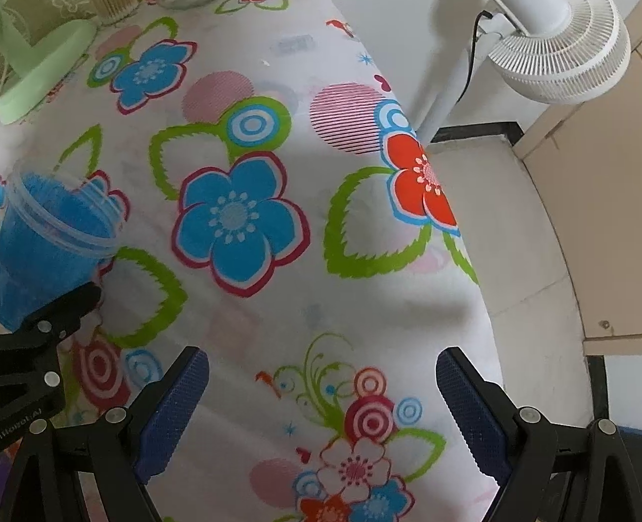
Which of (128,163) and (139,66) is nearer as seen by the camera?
(128,163)

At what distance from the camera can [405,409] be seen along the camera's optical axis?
0.491 ft

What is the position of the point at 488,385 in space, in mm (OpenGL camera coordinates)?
(53, -39, -81)

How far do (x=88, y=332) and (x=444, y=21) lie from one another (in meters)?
0.74

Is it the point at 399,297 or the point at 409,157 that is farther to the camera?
the point at 409,157

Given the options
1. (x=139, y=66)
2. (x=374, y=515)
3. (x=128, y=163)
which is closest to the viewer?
(x=374, y=515)

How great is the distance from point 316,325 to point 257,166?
0.328ft

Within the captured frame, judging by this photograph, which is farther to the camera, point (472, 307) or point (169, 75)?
point (169, 75)

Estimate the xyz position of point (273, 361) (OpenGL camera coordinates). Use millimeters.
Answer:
(-25, -53, -154)

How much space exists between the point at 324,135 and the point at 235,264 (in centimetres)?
9.8

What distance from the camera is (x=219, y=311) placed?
0.16m

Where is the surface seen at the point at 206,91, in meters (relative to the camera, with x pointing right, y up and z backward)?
(-0.085, 0.126, -0.193)

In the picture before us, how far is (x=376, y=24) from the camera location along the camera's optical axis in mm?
453

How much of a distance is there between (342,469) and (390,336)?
81 mm

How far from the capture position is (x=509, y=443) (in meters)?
0.06

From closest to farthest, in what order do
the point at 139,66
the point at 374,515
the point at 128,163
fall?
the point at 374,515 < the point at 128,163 < the point at 139,66

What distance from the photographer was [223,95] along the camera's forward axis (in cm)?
19.2

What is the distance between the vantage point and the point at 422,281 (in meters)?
0.17

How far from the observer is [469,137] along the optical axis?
40.62 inches

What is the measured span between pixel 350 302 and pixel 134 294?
0.418 ft

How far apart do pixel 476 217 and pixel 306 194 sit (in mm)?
972

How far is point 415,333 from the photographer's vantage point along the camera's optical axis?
0.523 ft

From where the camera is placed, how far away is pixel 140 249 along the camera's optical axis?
165 millimetres
